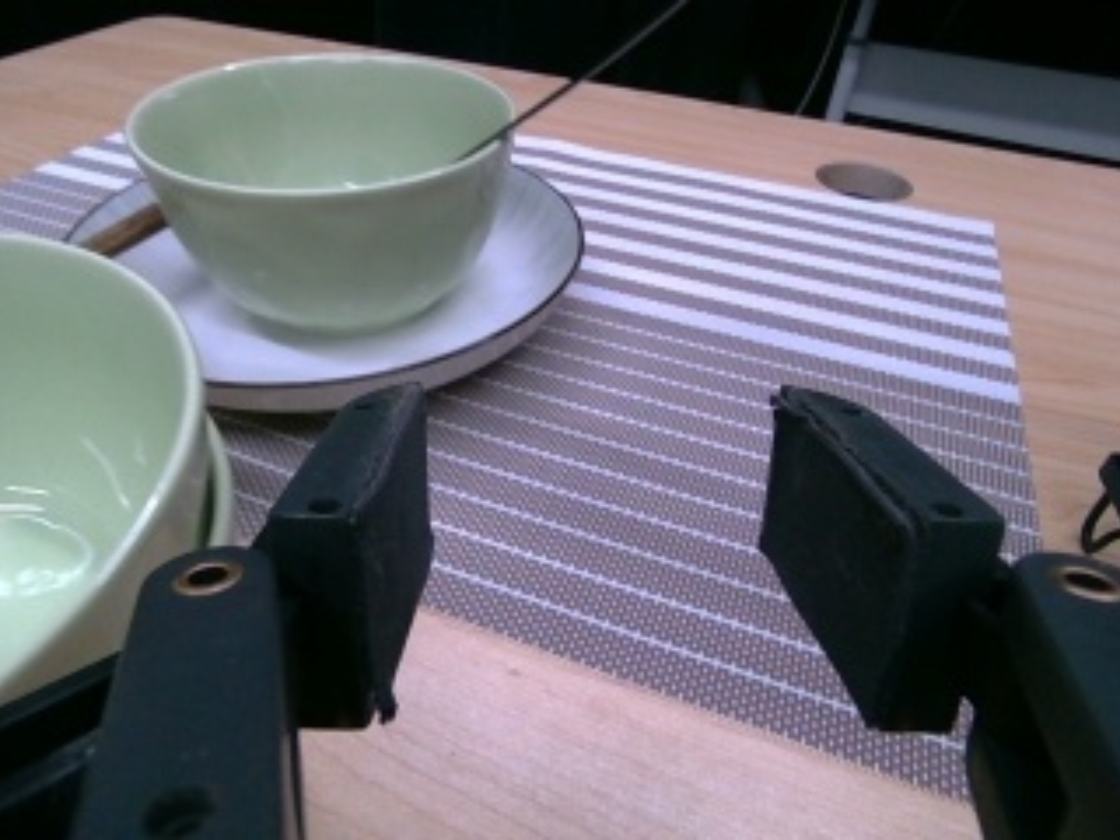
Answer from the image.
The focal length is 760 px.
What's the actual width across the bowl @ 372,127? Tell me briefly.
Looks like 9.9 cm.
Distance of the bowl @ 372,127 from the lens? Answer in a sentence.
The bowl @ 372,127 sits about 29.5 cm away.
